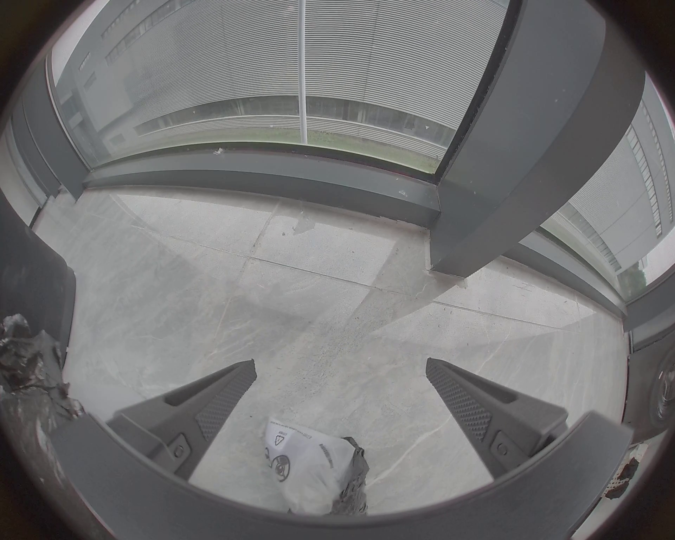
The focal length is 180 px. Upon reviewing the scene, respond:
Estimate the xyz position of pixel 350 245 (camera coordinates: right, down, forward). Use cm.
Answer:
(2.1, -3.6, 26.4)

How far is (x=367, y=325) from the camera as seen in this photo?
218 millimetres

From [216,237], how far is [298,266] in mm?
141

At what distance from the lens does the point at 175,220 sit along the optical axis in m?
0.258

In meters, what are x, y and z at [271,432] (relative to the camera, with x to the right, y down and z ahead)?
(-0.072, 0.181, 0.158)

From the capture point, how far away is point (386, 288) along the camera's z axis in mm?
239

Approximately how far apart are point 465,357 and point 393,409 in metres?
0.119

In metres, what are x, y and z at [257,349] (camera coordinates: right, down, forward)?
(-0.092, 0.093, 0.198)

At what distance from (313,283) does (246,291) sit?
8.9cm

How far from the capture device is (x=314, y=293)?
0.232 meters

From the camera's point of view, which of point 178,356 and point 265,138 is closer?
point 178,356

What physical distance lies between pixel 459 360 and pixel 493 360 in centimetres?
6.4

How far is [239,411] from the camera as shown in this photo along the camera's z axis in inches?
6.50

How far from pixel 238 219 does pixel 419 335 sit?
0.314 metres

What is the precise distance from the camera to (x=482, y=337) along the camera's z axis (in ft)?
0.692

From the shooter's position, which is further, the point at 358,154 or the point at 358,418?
the point at 358,154

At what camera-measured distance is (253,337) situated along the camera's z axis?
8.00 inches

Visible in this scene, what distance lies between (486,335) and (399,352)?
0.141 m

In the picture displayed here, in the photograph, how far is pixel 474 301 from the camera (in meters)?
0.233

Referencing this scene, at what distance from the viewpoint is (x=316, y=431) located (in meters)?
0.163
